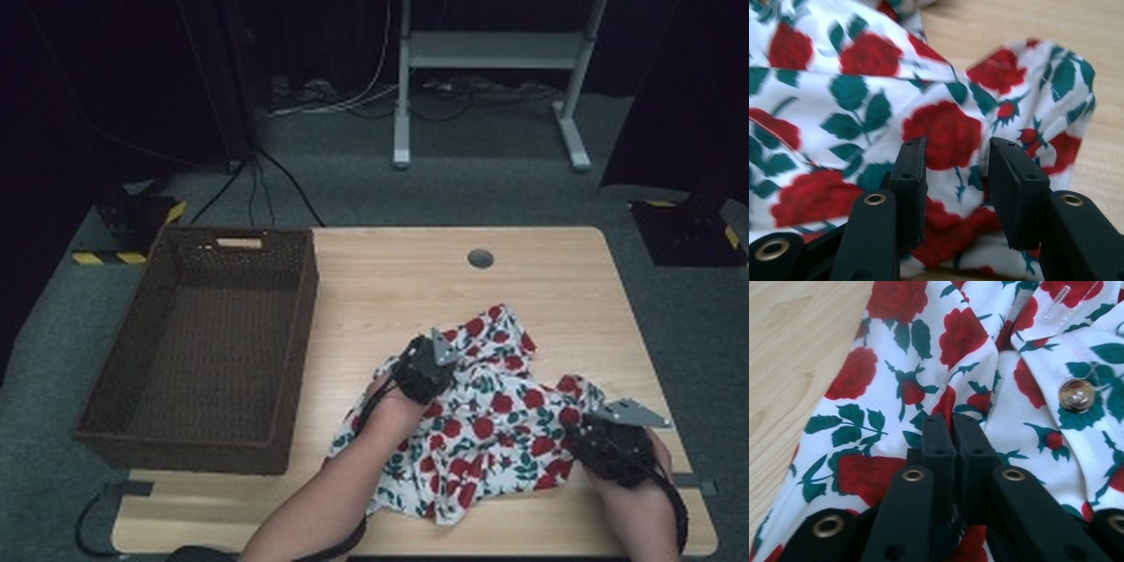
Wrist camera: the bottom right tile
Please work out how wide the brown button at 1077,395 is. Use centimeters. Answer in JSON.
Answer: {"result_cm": 1.4}
